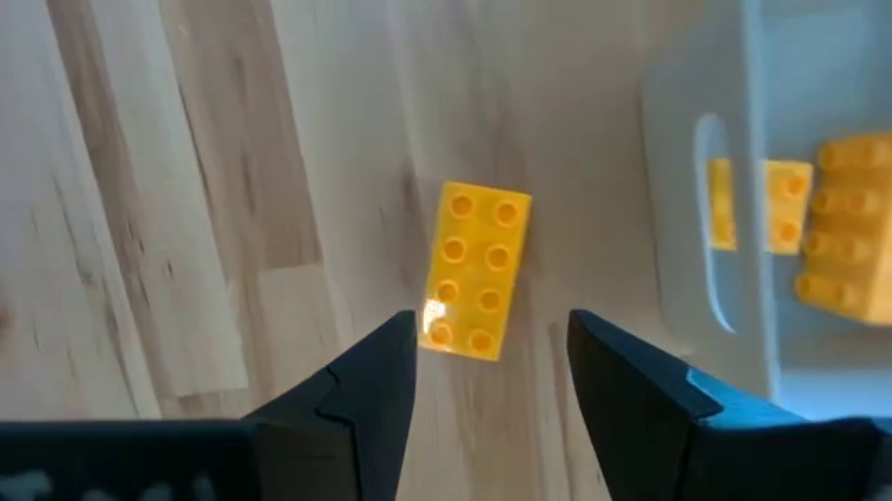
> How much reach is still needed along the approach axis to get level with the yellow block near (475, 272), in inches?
2.2 in
